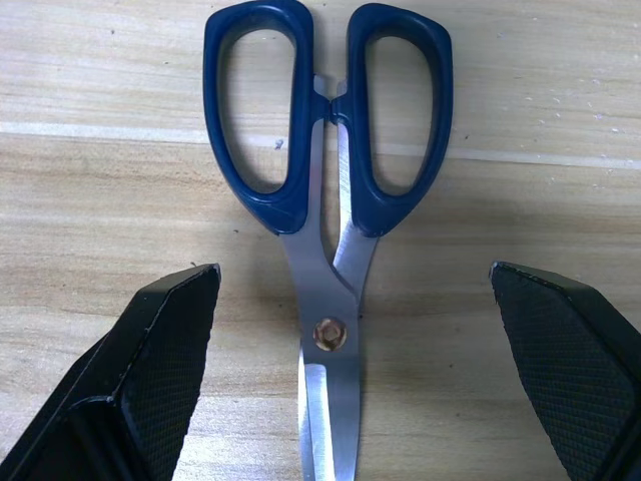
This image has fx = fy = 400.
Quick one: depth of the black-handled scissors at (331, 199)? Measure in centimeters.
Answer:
13.2 cm
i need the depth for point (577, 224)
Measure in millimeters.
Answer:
142 mm
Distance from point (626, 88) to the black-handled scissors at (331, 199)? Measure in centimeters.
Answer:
12.8 cm
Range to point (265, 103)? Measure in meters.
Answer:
0.138 m
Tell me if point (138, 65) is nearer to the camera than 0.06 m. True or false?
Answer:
False
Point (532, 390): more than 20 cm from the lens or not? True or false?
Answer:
False
